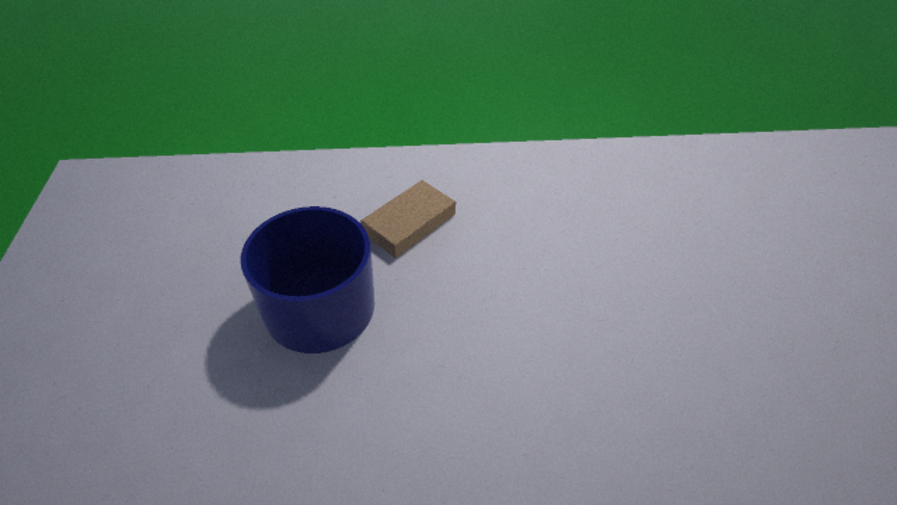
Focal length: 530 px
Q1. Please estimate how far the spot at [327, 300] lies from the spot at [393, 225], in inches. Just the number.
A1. 5.9

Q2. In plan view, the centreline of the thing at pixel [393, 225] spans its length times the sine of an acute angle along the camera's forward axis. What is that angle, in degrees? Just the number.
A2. 48

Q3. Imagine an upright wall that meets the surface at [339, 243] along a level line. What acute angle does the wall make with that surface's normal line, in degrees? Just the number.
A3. 89

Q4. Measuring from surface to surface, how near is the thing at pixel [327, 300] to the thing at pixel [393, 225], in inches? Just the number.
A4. 1.5

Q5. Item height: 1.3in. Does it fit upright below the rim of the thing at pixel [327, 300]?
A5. Yes

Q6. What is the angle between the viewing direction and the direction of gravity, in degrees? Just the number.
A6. 42

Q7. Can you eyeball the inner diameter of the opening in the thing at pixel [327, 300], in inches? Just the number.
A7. 3.7

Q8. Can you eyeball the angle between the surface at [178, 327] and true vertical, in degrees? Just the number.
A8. 90

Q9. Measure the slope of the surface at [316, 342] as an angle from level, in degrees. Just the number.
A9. 88

